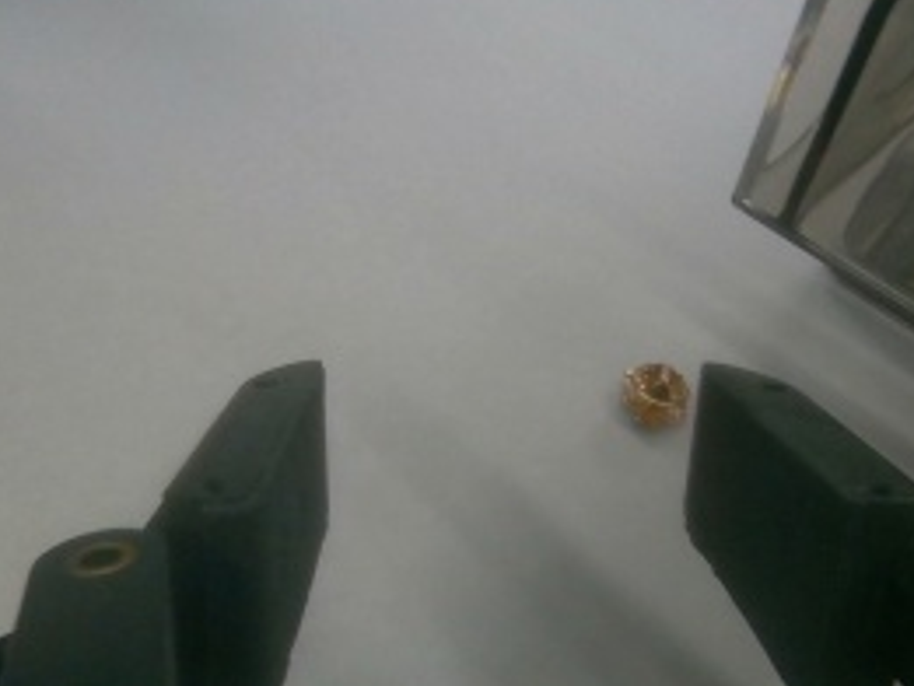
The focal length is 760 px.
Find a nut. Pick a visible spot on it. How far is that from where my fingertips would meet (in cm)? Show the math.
Where the fingertips would meet: at (500, 412), depth ~ 11.2 cm
Nut: at (656, 390), depth ~ 15.3 cm
Forward = object depth - fingertip depth = 15.3 - 11.2 = 4.1 cm
Right of the fingertips ~ 3.5 cm
Down from the fingertips ~ -0.2 cm
Total distance = sqrt(forward**2 + right**2 + down**2) = sqrt(4.1**2 + 3.5**2 + (-0.2)**2) = 5.4 cm
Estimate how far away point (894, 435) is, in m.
0.151
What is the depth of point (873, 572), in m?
0.068
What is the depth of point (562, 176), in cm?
19.7
